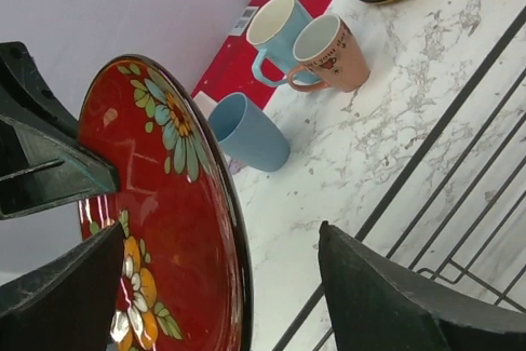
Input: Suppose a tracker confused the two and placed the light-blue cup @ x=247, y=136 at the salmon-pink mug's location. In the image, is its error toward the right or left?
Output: right
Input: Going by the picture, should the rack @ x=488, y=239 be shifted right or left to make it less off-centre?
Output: left
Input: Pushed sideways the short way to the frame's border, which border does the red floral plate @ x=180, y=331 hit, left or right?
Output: left
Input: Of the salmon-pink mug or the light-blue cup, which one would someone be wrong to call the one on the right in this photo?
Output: the light-blue cup
